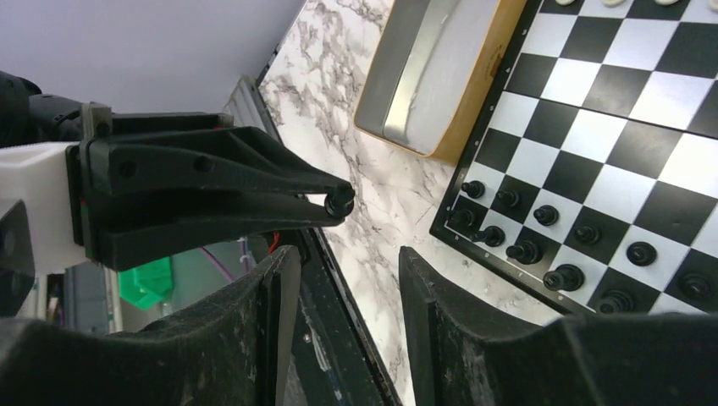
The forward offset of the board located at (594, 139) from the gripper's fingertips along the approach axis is 12.0 centimeters.
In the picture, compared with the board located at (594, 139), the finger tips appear lower.
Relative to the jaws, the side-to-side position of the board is 17.1 centimeters to the right.
